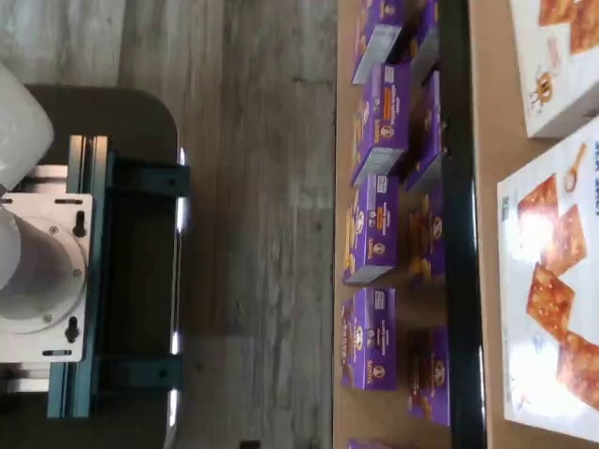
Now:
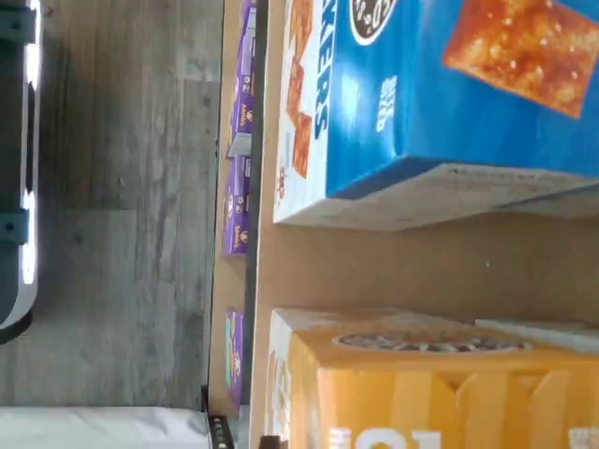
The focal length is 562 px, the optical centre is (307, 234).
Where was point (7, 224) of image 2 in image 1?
[160, 370]
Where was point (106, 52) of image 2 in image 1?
[226, 186]
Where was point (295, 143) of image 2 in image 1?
[562, 360]
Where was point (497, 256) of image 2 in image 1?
out of view
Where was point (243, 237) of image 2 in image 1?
[377, 372]
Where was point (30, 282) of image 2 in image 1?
[173, 423]
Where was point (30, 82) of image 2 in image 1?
[178, 229]
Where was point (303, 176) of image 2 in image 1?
[594, 407]
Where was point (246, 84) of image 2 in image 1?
[373, 218]
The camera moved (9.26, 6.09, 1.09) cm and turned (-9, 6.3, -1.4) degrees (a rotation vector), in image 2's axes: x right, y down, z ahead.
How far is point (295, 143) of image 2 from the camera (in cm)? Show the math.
Match in image 1: (562, 360)
Lens distortion: small
Without the rotation = (562, 360) rotated by (9, -6.3, 1.4) degrees = (484, 271)
Parallax in x = 484 - 295 = 189 px
Pixels from centre = 484 - 307 = 177 px
Depth = (focal length * move right - pixels from centre * move ahead) / parallax = (562 * 9.26 - 177 * 1.09) / 189 = (5204.12 - 192.93) / 189 = 5011.19 / 189 = 26.5 cm
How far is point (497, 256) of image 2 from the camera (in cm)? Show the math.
Match in image 1: out of view, so can't triangulate
Estimated depth ~ 35.7 cm
